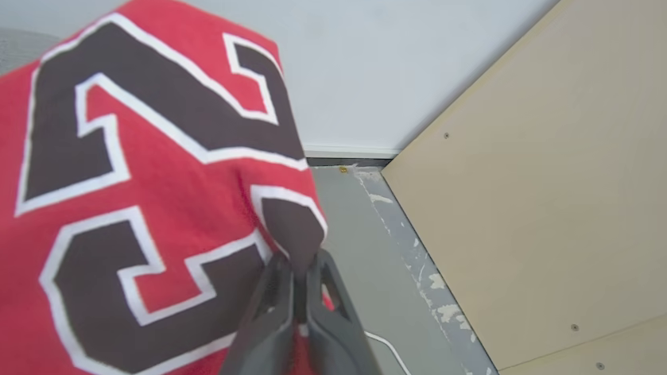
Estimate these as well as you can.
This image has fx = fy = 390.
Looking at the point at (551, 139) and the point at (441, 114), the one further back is the point at (441, 114).
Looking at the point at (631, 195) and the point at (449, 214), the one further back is the point at (449, 214).
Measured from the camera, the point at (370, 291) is 81.0 cm away.
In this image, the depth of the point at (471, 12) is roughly 73.8 cm.
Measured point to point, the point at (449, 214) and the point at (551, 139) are 27.2 cm apart.
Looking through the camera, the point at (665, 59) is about 65.3 cm away.
